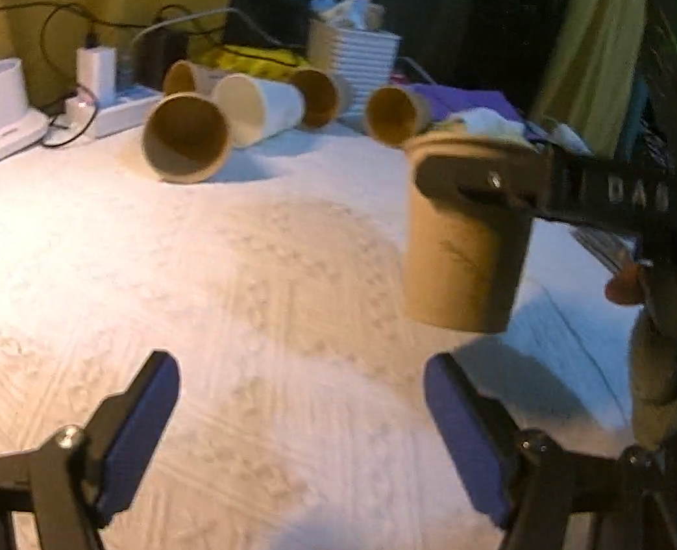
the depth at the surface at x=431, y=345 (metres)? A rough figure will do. 0.22 m
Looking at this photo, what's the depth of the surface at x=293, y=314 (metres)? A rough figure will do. 0.22 m
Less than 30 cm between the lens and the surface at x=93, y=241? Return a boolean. true
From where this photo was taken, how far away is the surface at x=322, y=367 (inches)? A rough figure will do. 8 in
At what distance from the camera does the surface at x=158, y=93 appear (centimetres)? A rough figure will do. 36 cm
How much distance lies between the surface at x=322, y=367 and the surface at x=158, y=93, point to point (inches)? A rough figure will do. 14 in
